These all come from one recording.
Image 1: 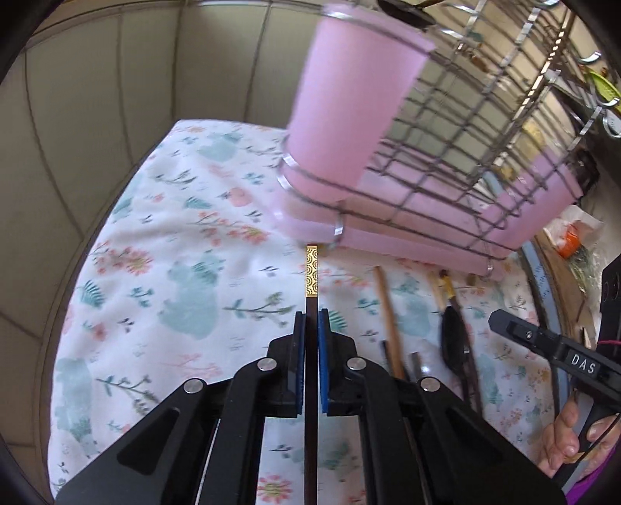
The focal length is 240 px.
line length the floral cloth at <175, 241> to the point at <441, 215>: 22 cm
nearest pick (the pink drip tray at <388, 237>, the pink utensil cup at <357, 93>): the pink utensil cup
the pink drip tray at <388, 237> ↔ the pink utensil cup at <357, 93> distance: 11 cm
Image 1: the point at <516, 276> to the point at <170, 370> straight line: 40 cm
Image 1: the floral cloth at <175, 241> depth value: 15 cm
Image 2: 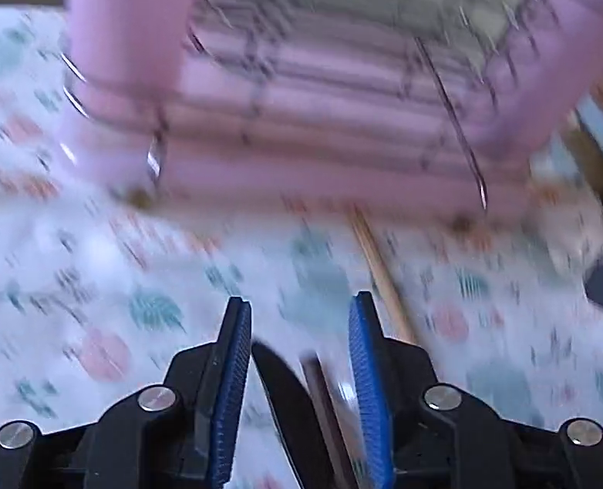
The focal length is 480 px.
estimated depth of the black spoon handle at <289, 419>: 18 cm
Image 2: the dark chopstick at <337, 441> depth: 17 cm
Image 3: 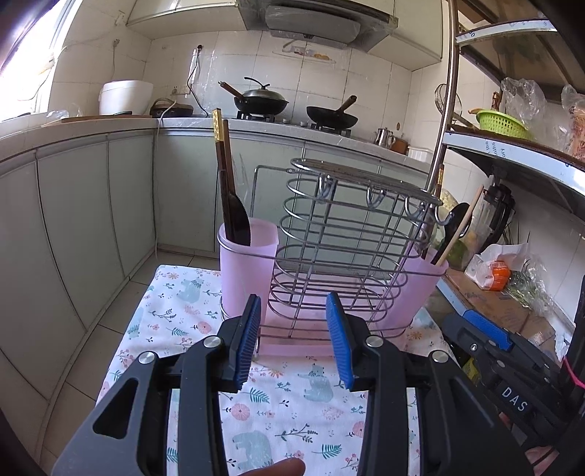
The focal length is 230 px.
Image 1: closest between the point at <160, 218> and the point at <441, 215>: the point at <160, 218>
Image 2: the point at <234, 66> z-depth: 23 cm
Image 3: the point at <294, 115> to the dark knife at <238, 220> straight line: 143 cm
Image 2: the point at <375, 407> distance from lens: 8 cm
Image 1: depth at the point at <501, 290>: 24 cm
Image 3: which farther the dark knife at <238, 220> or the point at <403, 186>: the dark knife at <238, 220>
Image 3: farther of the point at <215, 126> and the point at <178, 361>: the point at <215, 126>
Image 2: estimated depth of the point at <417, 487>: 7 cm
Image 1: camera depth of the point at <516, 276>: 25 cm
